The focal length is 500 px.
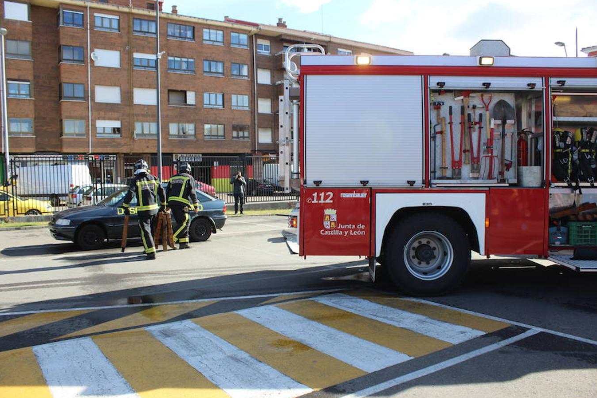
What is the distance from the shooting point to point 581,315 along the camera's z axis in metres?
5.69

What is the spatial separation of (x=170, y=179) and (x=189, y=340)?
6286mm

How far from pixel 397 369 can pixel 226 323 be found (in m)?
2.08

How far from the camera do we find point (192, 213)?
486 inches

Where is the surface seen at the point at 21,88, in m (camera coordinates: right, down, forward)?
(-21.53, -8.57, 38.97)

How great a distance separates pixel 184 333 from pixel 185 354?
0.64 m

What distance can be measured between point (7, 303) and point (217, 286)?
274 cm

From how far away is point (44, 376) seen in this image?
13.4 ft

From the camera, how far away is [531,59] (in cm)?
644

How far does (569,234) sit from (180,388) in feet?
17.8

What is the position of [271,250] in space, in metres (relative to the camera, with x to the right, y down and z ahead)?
(-0.58, 1.13, 10.93)

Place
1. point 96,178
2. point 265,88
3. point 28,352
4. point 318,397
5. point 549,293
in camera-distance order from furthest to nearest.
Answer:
point 265,88 > point 96,178 > point 549,293 > point 28,352 > point 318,397

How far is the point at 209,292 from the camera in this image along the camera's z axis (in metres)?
7.03

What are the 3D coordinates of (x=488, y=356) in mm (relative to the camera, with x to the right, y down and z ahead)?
(1692, 1395, 4462)

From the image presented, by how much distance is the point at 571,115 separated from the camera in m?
6.75

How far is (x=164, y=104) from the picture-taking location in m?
43.2

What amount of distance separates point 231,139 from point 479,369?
44282mm

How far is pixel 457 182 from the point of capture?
644cm

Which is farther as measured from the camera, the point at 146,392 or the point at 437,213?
the point at 437,213

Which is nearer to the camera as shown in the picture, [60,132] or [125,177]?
[125,177]

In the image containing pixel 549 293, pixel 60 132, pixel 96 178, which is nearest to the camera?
pixel 549 293

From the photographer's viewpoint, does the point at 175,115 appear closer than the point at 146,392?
No

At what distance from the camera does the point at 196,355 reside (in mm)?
4540
